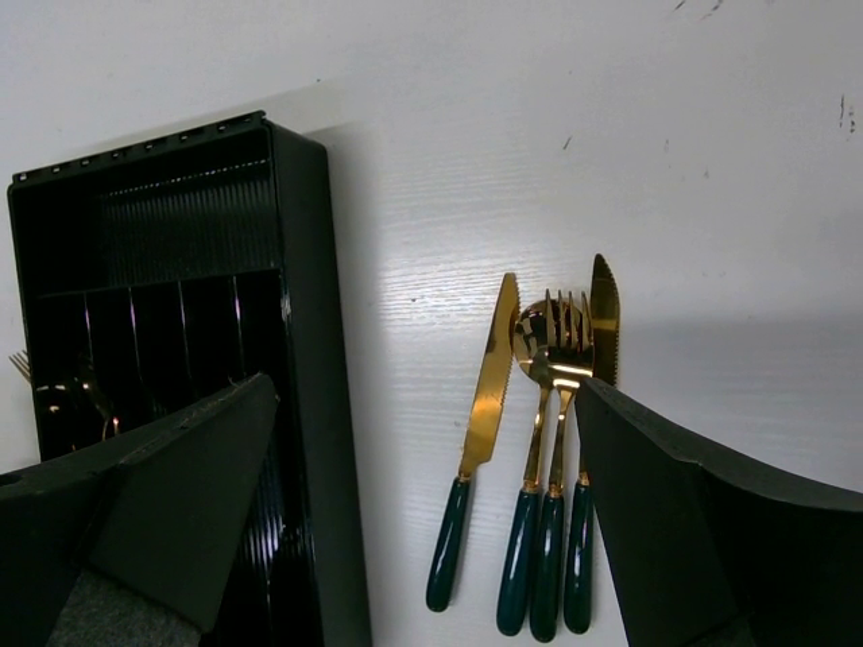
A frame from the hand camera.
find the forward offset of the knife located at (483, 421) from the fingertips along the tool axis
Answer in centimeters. It's 6.3 centimetres.
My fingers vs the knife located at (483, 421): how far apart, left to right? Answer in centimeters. My estimate is 2.7 centimetres right.
